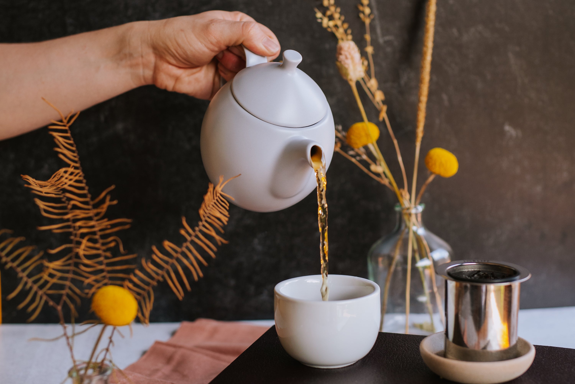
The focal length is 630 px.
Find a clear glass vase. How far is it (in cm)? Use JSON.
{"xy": [420, 276], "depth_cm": 70.0}
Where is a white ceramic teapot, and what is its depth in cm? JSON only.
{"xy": [267, 133], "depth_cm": 49.3}
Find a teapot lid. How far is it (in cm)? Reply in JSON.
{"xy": [280, 92], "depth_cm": 50.3}
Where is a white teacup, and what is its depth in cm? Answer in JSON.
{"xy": [328, 319], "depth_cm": 45.5}
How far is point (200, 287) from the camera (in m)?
0.815
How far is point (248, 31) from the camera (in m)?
0.568
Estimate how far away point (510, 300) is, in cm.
44.0
